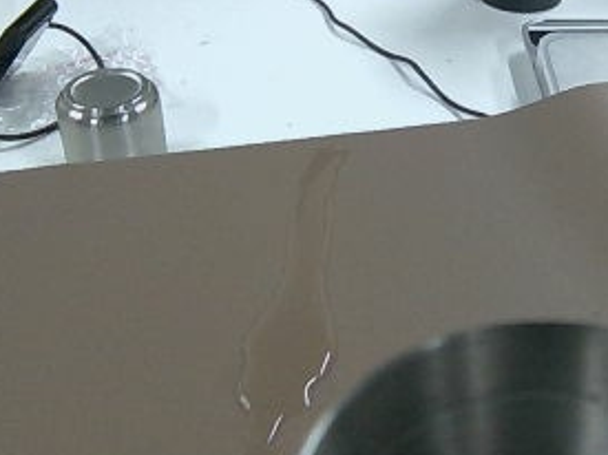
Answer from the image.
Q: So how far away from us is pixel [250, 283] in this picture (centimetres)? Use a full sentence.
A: Seen from the camera, pixel [250, 283] lies at a depth of 38.4 centimetres.
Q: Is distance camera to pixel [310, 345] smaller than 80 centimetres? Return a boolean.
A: True
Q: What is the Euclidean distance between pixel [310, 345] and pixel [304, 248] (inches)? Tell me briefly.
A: As the crow flies, pixel [310, 345] to pixel [304, 248] is 2.0 inches.
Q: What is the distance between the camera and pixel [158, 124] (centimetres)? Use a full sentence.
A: In this image, the depth of pixel [158, 124] is roughly 60.1 centimetres.
